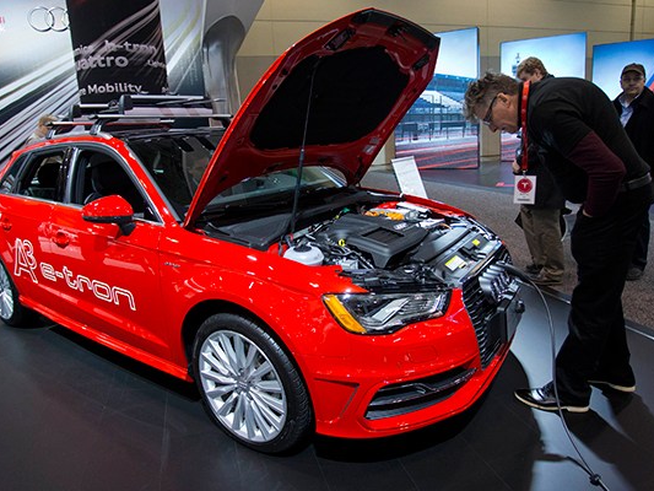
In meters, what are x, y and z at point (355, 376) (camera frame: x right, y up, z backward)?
(0.10, -0.45, -1.71)

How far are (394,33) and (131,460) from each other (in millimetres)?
2162

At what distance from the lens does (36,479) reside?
1.97 metres

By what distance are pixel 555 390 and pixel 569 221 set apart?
13.7 ft

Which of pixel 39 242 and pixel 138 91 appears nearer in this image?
pixel 39 242

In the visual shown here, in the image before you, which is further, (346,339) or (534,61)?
(534,61)

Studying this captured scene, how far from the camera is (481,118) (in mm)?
2172

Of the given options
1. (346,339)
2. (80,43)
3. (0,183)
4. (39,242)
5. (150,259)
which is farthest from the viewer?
(80,43)

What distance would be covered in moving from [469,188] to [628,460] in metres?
6.91

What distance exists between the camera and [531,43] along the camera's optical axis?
35.7ft

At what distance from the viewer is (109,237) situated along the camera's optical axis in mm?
2329

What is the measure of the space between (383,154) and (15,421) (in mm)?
11347

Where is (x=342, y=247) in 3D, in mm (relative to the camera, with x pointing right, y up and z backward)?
(69, -8, -2165)

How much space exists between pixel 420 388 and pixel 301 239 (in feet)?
2.68

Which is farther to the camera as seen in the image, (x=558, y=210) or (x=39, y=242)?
(x=558, y=210)

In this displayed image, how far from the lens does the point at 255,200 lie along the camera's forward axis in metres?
2.60

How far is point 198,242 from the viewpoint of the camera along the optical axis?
6.71ft

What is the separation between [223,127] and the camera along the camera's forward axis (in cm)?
314

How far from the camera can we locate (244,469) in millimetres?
1980

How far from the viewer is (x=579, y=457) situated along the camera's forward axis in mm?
1982

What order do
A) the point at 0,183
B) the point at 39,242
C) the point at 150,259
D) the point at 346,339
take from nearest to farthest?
the point at 346,339
the point at 150,259
the point at 39,242
the point at 0,183

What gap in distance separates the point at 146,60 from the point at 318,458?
7.10 meters

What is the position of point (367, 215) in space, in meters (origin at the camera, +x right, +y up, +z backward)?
(0.21, 0.16, -2.61)
